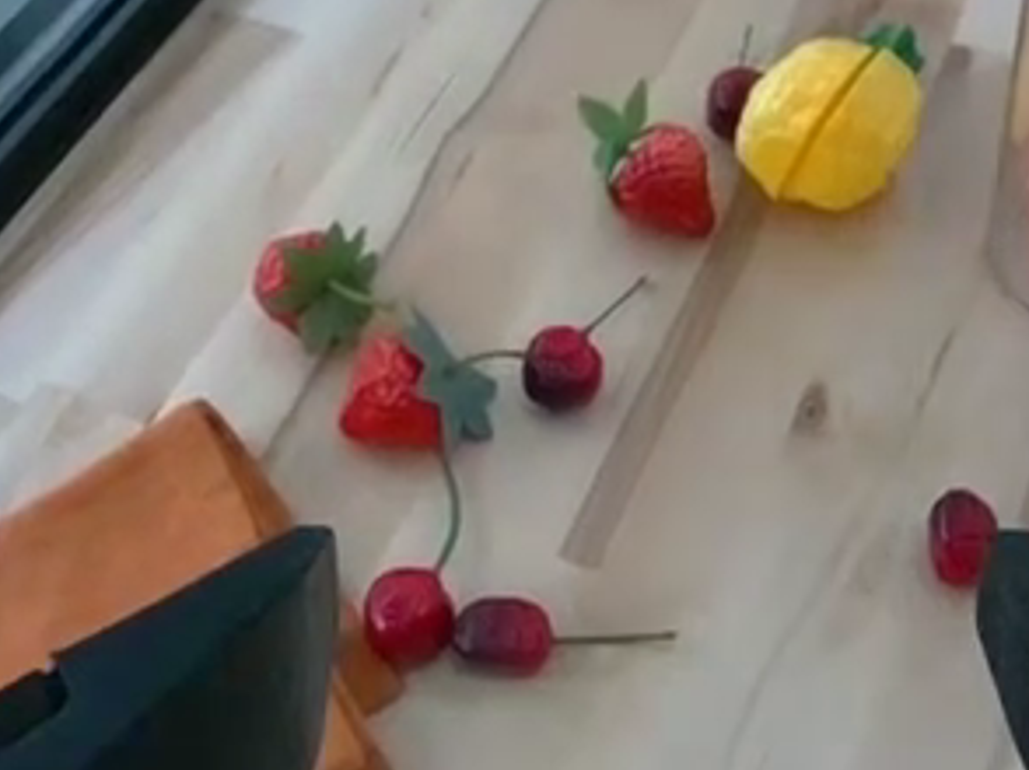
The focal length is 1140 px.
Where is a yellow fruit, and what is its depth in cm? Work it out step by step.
Pixel: (834, 117)
Edge pixels: (740, 119), (918, 119)
Apparent size = 918 - 740 = 178 px
Actual size ≈ 5.3 cm
Depth = focal length × actual size / apparent size = 1140 × 5.3 / 178 = 33.9 cm
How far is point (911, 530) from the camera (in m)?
0.300
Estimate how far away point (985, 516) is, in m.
0.283
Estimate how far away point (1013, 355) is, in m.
0.324
